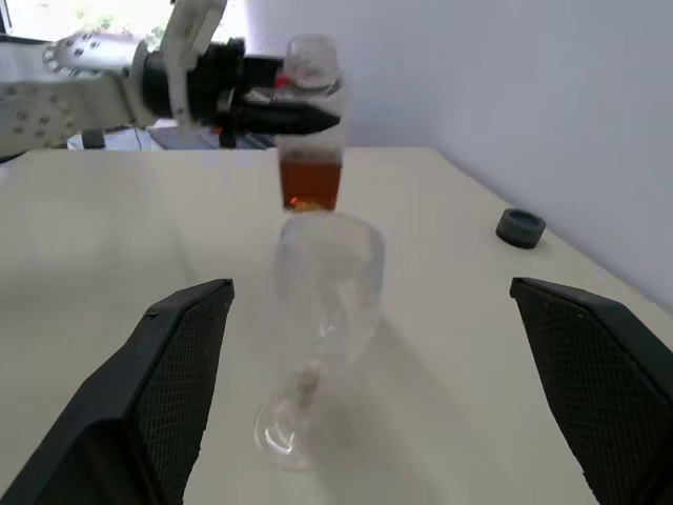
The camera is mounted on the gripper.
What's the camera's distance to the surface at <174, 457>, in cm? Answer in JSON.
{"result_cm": 6.8}
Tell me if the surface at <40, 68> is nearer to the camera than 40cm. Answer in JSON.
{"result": true}
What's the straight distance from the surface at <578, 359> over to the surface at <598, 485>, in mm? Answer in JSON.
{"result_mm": 21}
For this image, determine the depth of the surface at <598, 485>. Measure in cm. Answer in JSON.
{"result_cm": 7.1}
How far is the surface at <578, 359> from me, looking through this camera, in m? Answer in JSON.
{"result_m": 0.077}
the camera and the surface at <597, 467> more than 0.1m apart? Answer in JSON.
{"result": false}
